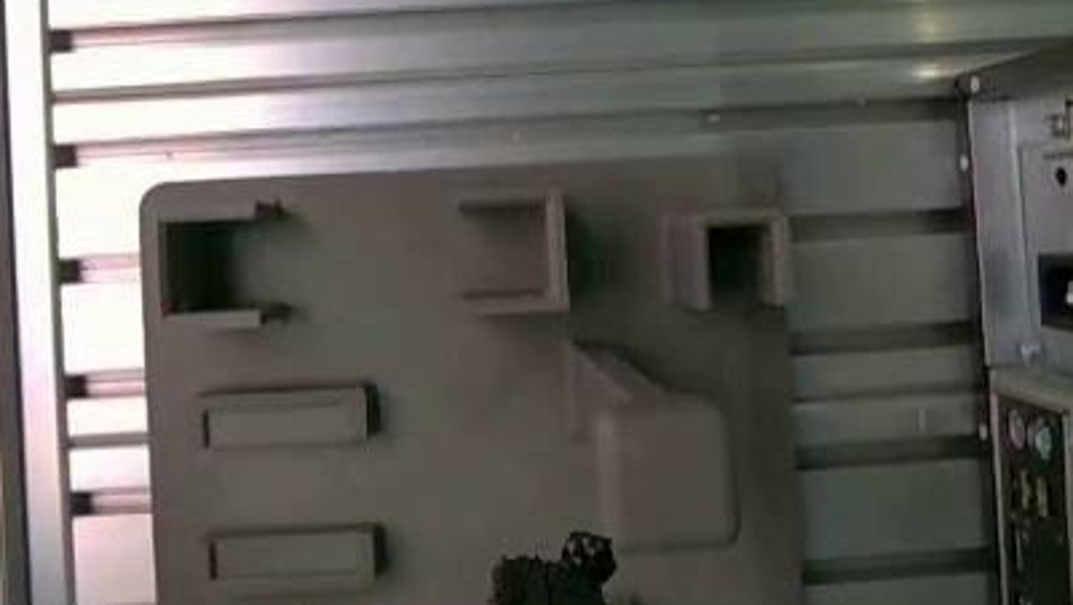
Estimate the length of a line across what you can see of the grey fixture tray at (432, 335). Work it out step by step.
True size ≈ 21.8 cm
Edge pixels: (152, 456), (796, 422)
Size in the image = √((796 − 152)² + (456 − 422)²) = 645 px
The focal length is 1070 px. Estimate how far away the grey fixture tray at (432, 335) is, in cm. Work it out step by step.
Depth = focal length × true size / size in the image = 1070 × 21.8 / 645 = 36.2 cm
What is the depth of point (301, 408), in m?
0.347
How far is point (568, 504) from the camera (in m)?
0.358
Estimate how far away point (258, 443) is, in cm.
34.8
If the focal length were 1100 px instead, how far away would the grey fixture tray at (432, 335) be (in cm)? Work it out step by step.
Depth = focal length × true size / size in the image = 1100 × 21.8 / 645 = 37.2 cm
